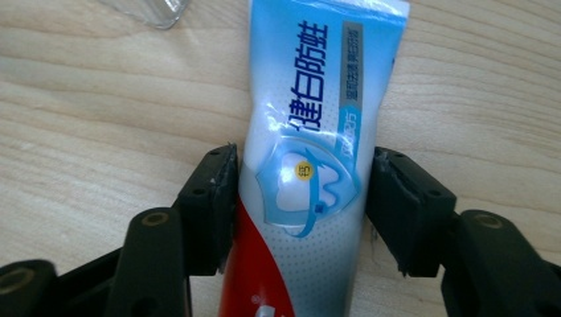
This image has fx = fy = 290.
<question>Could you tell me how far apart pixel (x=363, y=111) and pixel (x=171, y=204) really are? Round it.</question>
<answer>approximately 0.08 m</answer>
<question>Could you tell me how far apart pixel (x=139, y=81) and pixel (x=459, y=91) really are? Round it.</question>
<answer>approximately 0.12 m</answer>
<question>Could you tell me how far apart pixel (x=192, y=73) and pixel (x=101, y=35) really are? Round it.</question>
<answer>approximately 0.04 m</answer>
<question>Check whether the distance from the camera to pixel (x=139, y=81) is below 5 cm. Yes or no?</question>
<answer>no</answer>
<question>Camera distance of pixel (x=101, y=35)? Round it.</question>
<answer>approximately 0.11 m</answer>
